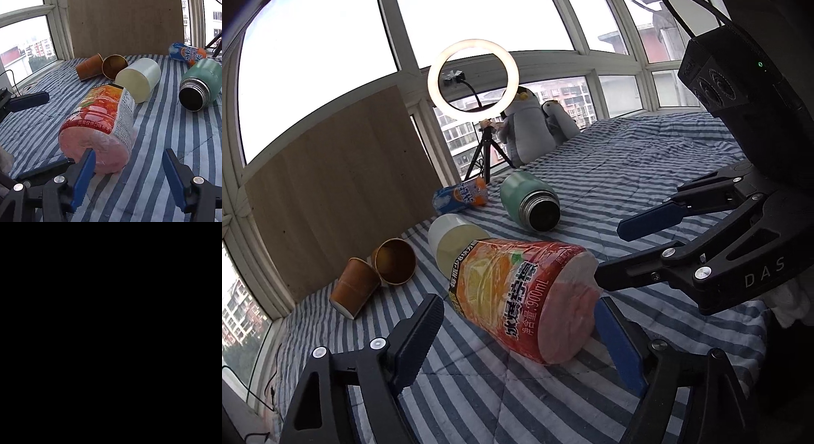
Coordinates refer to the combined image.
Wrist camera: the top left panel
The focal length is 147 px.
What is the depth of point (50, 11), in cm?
60.8
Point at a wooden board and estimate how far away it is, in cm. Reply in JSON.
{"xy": [125, 12], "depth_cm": 51.7}
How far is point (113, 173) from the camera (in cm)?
17.1
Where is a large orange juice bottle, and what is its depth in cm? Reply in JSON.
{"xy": [99, 129], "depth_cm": 13.0}
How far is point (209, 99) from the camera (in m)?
0.219
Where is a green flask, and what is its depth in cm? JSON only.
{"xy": [201, 84], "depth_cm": 21.2}
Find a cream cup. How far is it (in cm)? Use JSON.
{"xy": [138, 82], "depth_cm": 26.8}
